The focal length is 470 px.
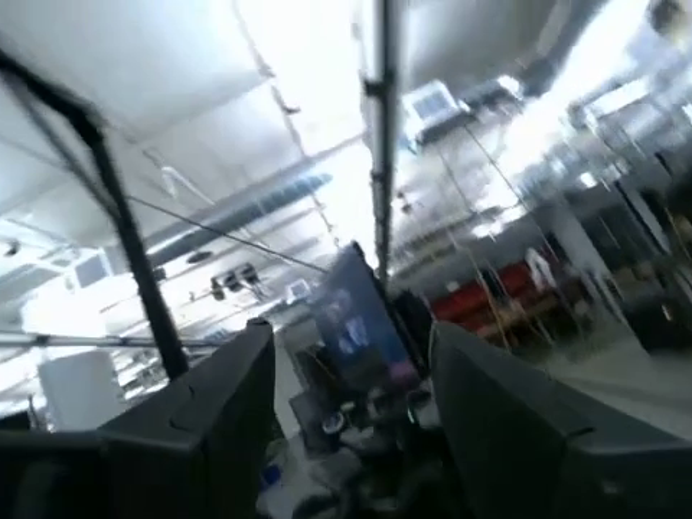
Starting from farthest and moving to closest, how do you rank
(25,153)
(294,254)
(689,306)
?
(294,254), (689,306), (25,153)

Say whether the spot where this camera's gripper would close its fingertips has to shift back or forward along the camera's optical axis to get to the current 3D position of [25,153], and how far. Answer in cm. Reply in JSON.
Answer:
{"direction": "forward", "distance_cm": 222.1}

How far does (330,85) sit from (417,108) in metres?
0.781

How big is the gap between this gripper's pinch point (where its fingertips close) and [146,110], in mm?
2601

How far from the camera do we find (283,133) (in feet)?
9.846

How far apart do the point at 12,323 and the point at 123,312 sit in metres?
0.864

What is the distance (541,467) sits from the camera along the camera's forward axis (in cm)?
6.5

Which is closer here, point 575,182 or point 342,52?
point 342,52

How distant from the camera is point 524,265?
4.697m

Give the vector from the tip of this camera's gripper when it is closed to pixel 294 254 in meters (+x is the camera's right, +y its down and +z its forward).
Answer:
(-0.505, -0.068, 4.391)

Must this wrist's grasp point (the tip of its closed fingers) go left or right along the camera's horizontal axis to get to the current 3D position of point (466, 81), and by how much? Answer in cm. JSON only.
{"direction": "right", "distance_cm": 82.7}

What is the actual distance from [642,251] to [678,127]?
97.5cm

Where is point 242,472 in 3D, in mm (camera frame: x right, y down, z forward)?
(-17, 35, 76)

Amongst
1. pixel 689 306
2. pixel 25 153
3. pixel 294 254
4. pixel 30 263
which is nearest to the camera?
pixel 25 153

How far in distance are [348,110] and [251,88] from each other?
2.395 feet

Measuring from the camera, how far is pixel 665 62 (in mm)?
3476

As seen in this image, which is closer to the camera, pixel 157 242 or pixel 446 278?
pixel 157 242

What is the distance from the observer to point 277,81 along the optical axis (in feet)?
8.401

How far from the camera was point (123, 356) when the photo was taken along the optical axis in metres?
4.249

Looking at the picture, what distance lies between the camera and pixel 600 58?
129.81 inches

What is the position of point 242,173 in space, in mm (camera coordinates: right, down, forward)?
(-728, -601, 3233)

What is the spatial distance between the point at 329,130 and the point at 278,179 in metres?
0.529

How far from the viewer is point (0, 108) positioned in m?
2.060

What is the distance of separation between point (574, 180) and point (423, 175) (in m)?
1.511

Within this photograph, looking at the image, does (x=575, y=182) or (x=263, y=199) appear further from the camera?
(x=575, y=182)

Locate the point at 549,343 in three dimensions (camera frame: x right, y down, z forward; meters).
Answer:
(1.922, 0.801, 4.603)

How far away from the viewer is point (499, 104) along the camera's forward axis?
11.573ft
